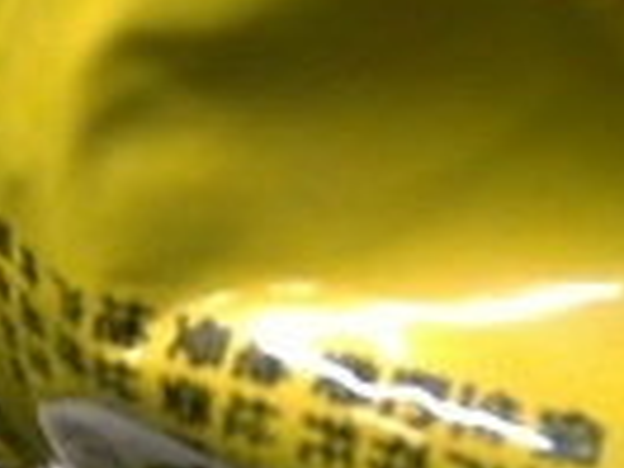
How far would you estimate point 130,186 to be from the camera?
60 millimetres

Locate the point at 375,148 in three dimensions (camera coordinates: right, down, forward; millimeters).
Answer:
(3, -5, 58)

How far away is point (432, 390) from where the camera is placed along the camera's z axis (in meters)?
0.055

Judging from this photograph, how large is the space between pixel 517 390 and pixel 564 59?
1.7cm

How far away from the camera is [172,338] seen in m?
0.060

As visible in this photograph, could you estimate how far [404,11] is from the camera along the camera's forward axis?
0.182 ft

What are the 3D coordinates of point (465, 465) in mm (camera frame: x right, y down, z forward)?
(8, 12, 53)

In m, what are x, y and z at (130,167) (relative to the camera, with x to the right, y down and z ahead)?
(-0.010, -0.004, 0.060)

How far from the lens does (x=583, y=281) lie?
56 mm

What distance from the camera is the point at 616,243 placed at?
0.184 feet

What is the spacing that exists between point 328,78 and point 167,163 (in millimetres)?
10

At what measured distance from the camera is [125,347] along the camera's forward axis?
61 mm

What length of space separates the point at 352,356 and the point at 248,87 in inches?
0.63

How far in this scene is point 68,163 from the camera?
61 millimetres

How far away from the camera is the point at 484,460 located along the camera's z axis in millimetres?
53
